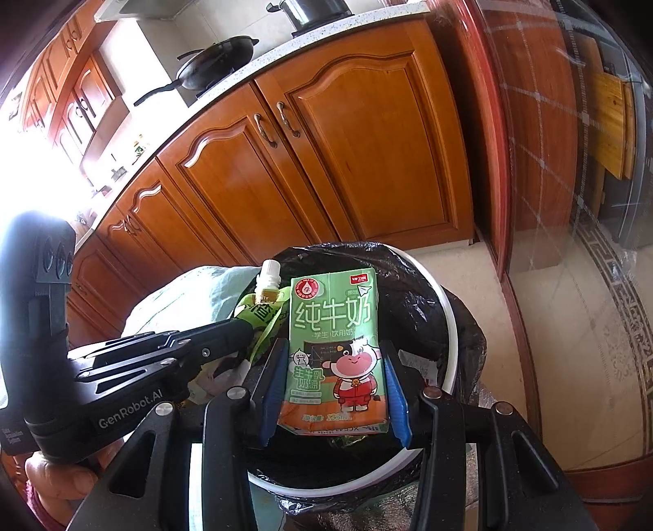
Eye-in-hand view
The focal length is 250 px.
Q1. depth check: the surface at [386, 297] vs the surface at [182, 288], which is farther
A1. The surface at [182, 288].

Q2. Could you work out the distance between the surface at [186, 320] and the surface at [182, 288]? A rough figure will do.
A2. 273 mm.

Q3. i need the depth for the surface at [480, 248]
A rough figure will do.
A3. 776 mm.

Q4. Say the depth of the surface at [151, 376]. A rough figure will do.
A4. 77 mm.

